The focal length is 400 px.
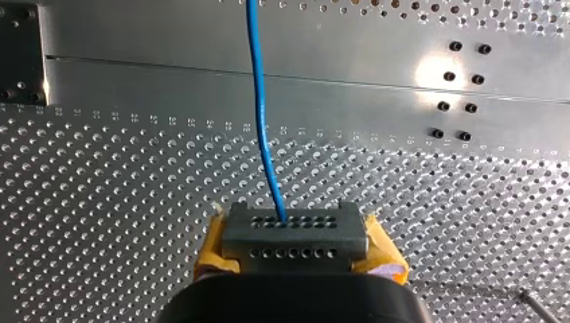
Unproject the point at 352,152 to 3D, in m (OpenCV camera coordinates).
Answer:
(0.073, -0.022, 0.448)

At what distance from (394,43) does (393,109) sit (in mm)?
67

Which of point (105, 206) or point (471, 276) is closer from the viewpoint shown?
point (105, 206)

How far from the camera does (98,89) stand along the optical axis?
42.6cm

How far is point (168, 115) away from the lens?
17.10 inches

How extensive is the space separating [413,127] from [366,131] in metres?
0.051

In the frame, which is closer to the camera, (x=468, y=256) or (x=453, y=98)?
(x=453, y=98)

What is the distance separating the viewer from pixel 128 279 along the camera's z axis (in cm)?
49.6

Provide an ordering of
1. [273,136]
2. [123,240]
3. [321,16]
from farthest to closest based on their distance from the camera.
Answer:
[123,240] → [273,136] → [321,16]

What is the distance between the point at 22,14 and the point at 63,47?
4.8 centimetres

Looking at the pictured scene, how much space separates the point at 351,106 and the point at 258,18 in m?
0.131

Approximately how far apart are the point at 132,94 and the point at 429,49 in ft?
1.022

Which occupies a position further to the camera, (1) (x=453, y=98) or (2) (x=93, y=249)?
(2) (x=93, y=249)

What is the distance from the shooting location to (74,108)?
0.432 meters

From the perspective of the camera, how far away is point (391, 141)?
444mm

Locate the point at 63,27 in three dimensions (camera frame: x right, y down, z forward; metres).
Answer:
(-0.223, -0.145, 0.407)

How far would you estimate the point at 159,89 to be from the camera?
42.6cm

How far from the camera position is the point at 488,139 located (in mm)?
444

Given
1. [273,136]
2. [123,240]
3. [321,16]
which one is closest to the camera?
[321,16]

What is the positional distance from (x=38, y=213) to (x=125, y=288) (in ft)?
0.438

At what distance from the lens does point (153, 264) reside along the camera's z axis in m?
0.489

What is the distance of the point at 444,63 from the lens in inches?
16.50

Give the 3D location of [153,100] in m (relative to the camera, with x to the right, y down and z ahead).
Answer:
(-0.141, -0.077, 0.430)
